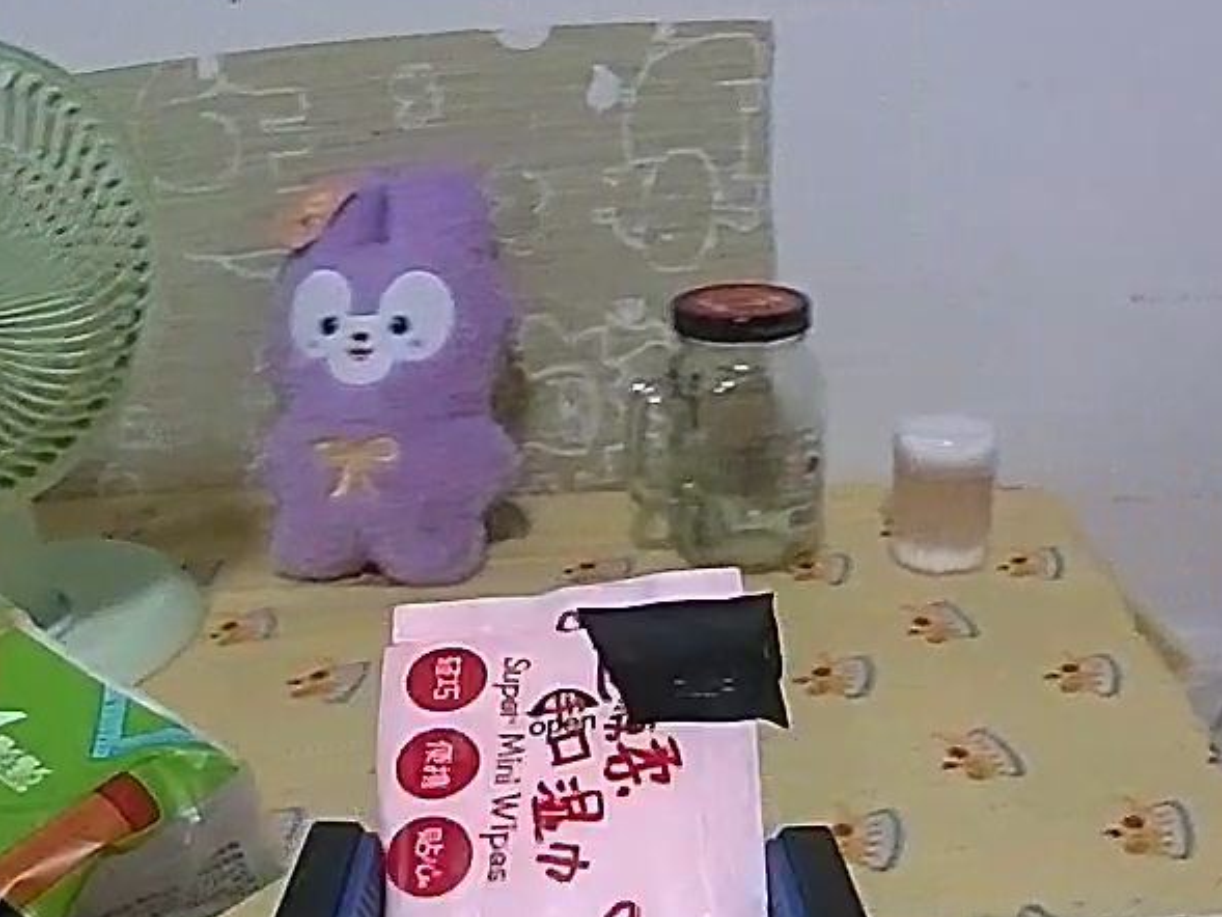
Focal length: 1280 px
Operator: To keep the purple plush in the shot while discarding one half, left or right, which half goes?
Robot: right
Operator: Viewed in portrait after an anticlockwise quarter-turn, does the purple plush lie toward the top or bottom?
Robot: bottom
